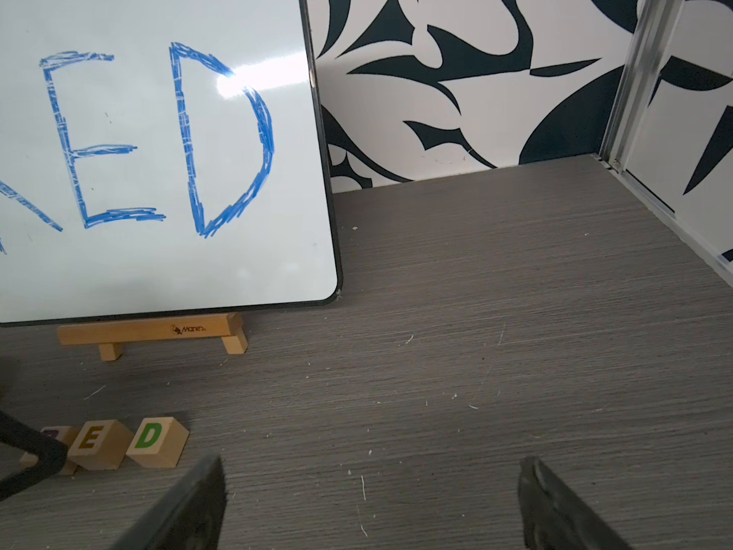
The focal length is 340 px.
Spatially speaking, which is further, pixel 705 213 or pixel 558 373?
pixel 705 213

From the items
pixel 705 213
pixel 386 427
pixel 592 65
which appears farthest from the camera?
pixel 592 65

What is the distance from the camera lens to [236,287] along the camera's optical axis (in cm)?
35.3

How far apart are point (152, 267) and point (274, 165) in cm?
17.0

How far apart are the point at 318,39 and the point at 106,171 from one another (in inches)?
12.51

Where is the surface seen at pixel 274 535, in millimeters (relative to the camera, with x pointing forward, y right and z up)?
(256, -68, -180)

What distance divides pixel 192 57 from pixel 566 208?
464 mm

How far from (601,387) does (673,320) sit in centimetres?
10.9

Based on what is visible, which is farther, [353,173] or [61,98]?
[353,173]

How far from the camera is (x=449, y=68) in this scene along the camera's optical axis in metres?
0.497

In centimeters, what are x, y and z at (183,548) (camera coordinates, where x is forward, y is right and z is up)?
(8.1, -4.2, -5.9)

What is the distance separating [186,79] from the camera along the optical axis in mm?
300

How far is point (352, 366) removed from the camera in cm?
34.5

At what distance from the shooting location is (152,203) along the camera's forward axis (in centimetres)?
34.2

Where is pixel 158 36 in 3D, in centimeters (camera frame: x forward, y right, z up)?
(29.1, -17.0, 18.3)

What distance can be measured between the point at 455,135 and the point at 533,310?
0.327 metres

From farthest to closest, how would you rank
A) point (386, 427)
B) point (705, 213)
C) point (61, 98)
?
point (705, 213)
point (61, 98)
point (386, 427)

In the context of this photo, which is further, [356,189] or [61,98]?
[356,189]

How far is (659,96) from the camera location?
0.450 metres

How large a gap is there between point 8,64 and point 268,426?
0.377 meters

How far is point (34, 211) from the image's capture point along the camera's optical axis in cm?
36.6

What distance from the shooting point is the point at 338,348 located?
0.365m

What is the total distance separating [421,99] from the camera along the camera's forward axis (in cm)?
52.5
